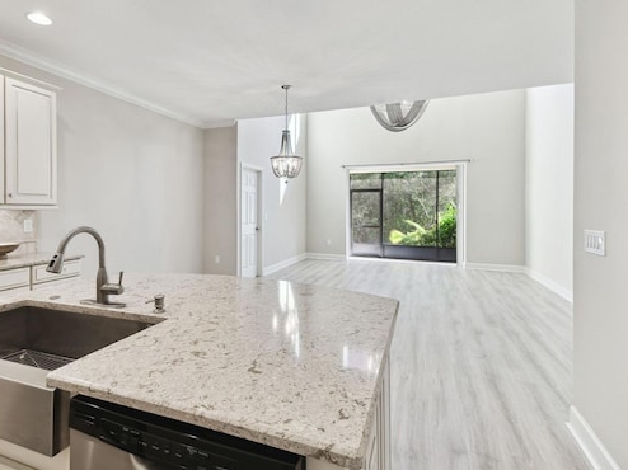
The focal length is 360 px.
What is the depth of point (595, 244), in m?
1.788
